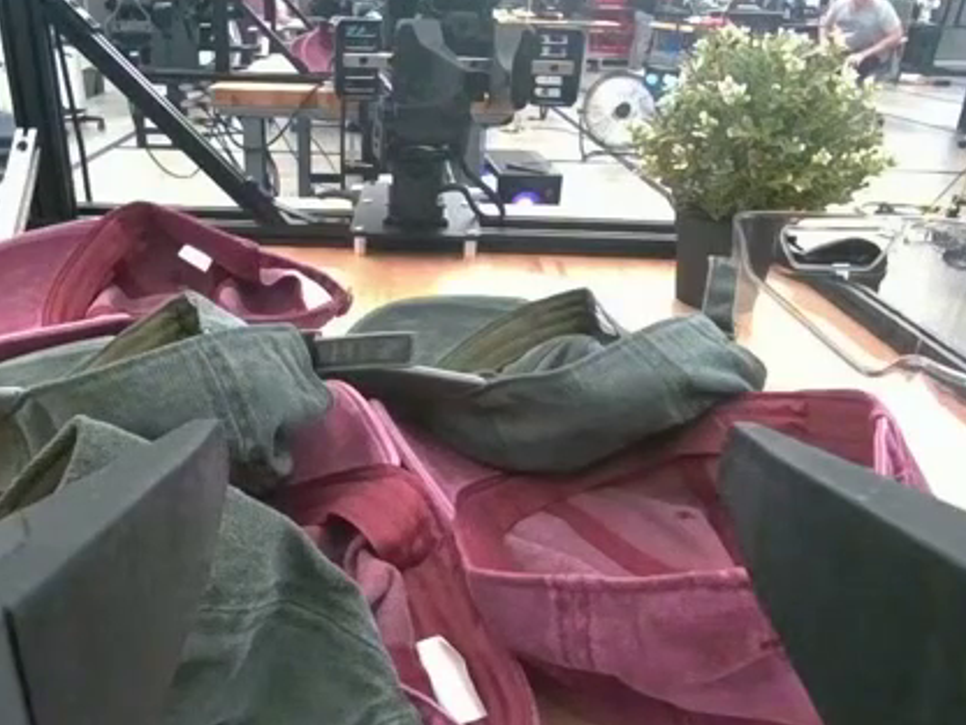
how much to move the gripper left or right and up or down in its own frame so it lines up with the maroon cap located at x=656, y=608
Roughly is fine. right 7 cm, down 11 cm
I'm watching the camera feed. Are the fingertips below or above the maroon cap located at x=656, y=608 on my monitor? above
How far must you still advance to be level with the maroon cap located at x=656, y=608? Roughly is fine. 10 cm
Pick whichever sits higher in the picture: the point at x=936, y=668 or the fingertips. the fingertips
